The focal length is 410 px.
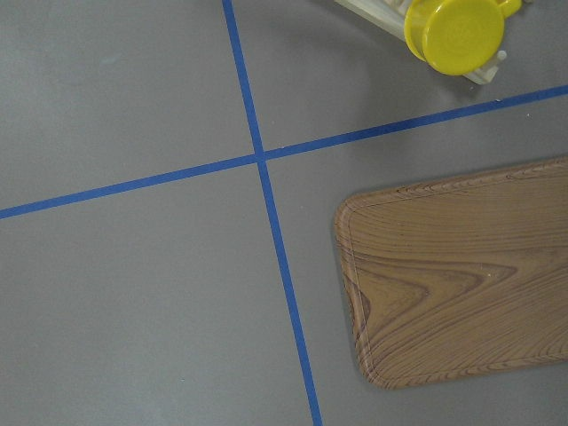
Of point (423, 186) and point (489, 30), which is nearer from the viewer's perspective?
point (489, 30)

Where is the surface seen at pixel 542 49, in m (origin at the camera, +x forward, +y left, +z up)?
(0.443, -0.280, 0.179)

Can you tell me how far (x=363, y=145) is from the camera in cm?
45.6

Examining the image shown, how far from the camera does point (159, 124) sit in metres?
0.47

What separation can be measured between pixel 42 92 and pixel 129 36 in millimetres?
119

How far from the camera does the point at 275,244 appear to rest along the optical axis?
18.34 inches

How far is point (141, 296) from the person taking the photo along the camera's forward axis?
0.48 m

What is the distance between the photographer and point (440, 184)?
44.1cm

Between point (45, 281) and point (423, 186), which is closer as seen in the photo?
point (423, 186)

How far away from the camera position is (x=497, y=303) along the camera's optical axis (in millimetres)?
442

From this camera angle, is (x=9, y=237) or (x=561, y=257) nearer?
(x=561, y=257)

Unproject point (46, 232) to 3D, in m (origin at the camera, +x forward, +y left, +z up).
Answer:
(0.477, 0.276, -0.020)

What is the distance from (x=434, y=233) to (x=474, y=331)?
0.12 meters

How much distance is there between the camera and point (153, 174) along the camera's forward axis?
0.47 metres

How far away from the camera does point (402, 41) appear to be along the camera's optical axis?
17.68 inches

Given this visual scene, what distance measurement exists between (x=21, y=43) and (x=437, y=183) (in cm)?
49.2

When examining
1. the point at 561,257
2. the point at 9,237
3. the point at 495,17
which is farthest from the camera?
the point at 9,237

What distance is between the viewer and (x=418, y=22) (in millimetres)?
373

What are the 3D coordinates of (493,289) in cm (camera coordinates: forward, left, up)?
(44.2, -22.5, -8.1)

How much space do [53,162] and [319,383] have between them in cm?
39.7

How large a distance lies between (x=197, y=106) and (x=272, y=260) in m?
0.19

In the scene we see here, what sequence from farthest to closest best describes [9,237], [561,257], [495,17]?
[9,237]
[561,257]
[495,17]

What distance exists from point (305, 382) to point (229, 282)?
0.14m
